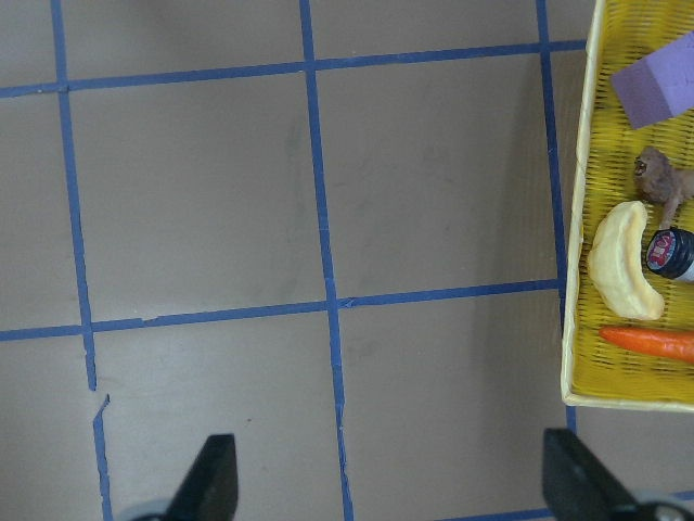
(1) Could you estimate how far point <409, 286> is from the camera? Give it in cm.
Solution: 51.0
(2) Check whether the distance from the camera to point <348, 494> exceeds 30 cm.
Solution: yep
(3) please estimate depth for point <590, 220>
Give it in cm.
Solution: 50.1
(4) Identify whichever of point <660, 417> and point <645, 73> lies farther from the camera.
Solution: point <660, 417>
